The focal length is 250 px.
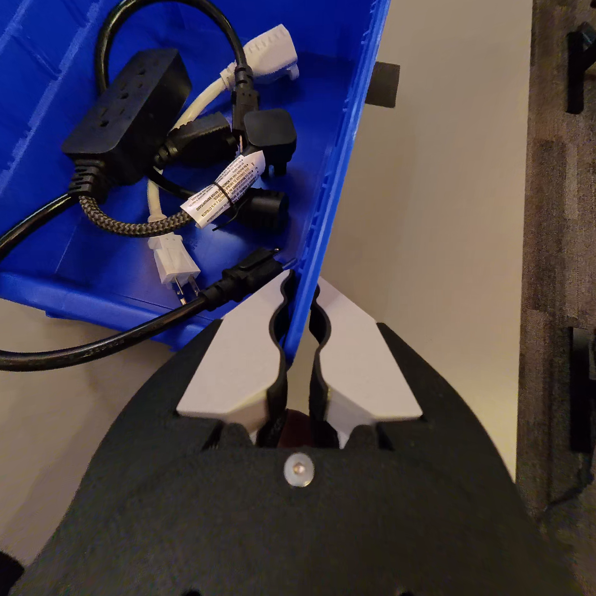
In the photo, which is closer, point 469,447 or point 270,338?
point 469,447

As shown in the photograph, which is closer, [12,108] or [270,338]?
[270,338]

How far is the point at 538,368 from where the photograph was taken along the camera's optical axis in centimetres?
119.0

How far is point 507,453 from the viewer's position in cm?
17.5

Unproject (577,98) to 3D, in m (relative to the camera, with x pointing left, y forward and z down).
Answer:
(-1.616, 1.444, -1.151)

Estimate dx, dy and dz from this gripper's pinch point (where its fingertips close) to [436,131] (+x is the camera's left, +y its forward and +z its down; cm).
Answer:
(-12.1, 6.8, -13.2)

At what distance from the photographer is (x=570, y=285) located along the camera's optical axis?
1266 mm

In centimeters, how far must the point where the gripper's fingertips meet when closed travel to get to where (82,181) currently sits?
13.6

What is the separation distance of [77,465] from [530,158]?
6.897ft

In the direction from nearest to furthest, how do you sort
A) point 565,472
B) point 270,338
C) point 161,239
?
1. point 270,338
2. point 161,239
3. point 565,472

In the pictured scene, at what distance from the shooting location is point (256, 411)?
6.8 cm

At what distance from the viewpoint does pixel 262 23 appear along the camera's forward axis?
212 mm

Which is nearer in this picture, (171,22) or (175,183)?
(175,183)

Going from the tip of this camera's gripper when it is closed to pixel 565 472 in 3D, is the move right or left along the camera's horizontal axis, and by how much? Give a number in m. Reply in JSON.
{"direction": "right", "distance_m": 1.190}

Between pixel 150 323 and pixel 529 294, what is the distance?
5.502ft

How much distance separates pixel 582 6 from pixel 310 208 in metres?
2.889

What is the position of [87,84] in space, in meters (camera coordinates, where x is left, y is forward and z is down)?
(0.155, 0.184, -0.157)

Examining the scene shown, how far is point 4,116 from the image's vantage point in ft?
0.489

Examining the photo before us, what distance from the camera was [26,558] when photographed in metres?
0.162

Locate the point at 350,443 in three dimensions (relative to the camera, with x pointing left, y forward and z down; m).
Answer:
(-0.012, 0.057, 0.033)

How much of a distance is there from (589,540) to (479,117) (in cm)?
181.9

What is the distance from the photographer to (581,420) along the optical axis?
1140 millimetres

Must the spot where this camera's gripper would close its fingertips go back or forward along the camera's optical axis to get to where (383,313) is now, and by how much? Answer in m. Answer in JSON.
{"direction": "forward", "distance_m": 0.040}

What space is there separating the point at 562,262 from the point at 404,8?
1.639 metres

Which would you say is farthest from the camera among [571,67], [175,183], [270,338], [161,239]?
[571,67]

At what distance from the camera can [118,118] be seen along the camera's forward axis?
15.5 cm

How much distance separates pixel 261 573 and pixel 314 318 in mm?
77
